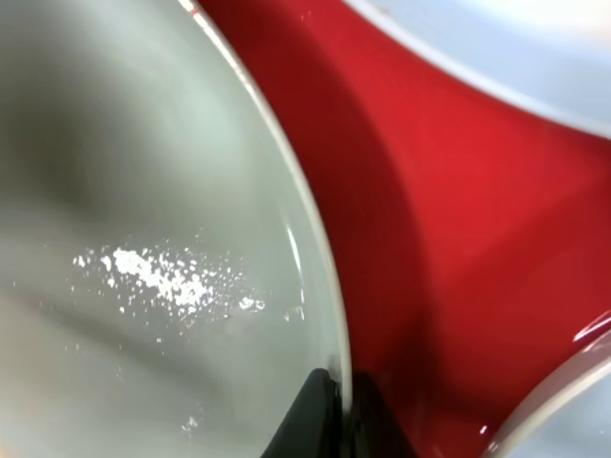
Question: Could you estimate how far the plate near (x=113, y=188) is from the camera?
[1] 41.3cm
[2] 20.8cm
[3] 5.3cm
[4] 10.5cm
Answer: 4

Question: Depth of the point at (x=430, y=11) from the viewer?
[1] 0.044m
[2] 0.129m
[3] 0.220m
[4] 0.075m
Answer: 4

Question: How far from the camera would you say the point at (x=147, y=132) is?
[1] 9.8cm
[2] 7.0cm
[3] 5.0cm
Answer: 1

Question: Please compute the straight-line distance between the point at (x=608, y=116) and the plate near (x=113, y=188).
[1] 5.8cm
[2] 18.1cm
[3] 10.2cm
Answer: 3

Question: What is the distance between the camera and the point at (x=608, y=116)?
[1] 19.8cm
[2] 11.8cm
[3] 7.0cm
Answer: 3

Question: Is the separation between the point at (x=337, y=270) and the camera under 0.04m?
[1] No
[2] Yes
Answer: 1

